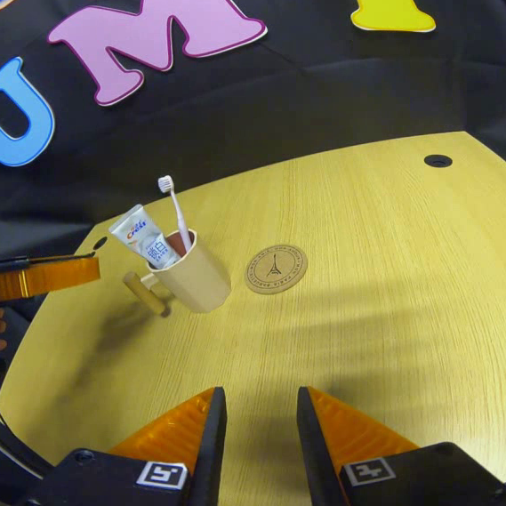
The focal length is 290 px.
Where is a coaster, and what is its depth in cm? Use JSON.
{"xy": [278, 266], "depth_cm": 38.9}
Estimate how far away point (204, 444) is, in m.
0.093
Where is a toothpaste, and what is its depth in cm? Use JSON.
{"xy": [136, 230], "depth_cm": 31.5}
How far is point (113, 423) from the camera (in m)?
0.297
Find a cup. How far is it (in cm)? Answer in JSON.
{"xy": [196, 279], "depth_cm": 36.1}
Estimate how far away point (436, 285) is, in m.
0.268
